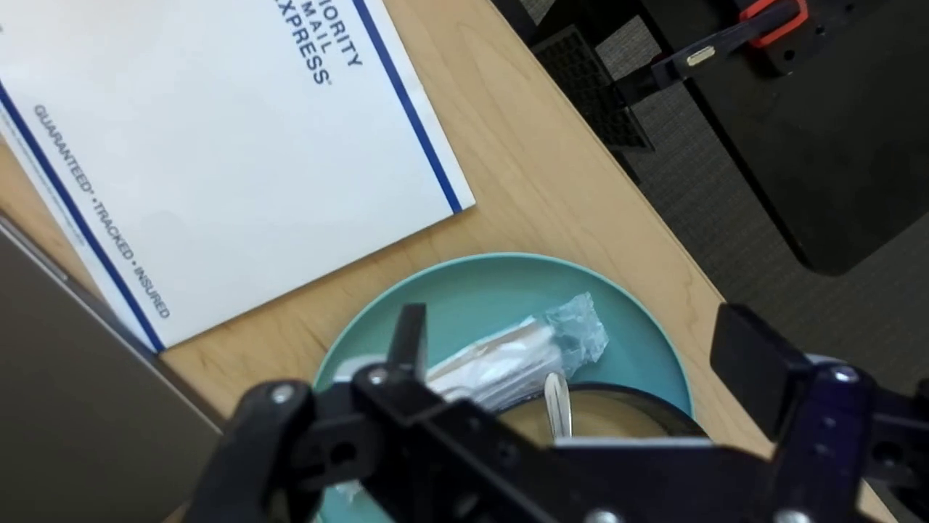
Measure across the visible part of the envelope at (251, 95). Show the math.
Physical size ≈ 23.3 cm
Edges: (40, 194), (395, 29)
Size in the image = √((395 - 40)² + (194 - 29)²) = 391 px
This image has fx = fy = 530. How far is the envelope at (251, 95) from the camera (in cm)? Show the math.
Depth = focal length · physical size / size in the image = 530 · 23.3 / 391 = 31.6 cm
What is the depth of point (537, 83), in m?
0.335
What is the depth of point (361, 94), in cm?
32.1
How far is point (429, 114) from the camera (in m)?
0.327
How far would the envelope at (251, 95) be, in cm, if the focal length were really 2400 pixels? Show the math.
Depth = focal length · physical size / size in the image = 2400 · 23.3 / 391 = 143.0 cm
